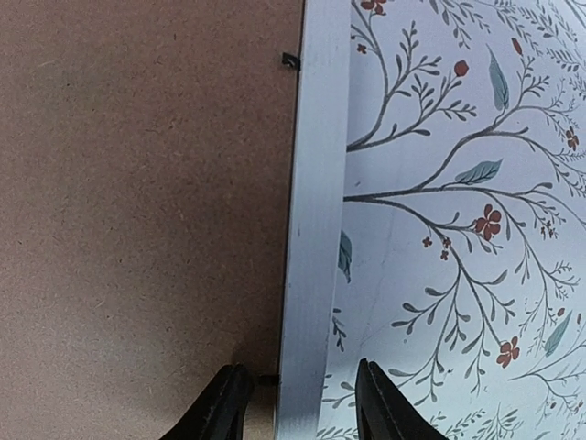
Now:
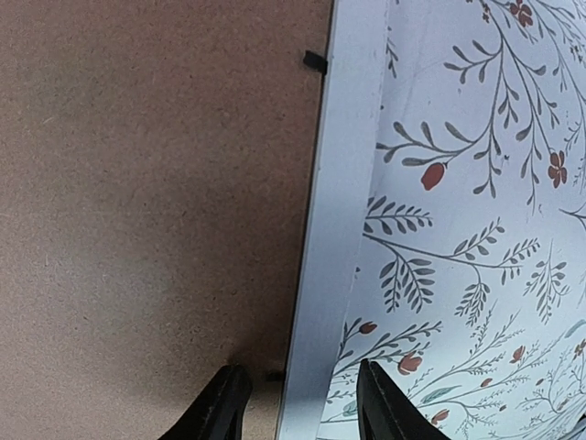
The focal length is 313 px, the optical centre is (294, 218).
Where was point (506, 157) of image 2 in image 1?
[450, 370]
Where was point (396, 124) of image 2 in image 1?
[343, 383]
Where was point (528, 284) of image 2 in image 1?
[474, 437]
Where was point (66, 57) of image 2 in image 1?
[74, 360]
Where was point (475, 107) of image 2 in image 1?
[420, 347]
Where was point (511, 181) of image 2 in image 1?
[454, 384]
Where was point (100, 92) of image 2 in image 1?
[111, 391]
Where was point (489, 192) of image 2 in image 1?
[430, 400]
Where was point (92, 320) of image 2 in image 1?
out of view
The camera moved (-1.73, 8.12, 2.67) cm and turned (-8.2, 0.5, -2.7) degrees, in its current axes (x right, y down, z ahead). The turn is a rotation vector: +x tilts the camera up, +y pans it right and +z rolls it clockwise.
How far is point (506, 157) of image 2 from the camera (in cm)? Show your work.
Match in image 1: (450, 370)
Lens distortion: too large to triangulate
Depth by eye ≈ 10.5 cm
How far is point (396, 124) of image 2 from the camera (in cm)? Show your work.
Match in image 1: (343, 383)
Lens distortion: too large to triangulate
Depth by eye ≈ 9.5 cm
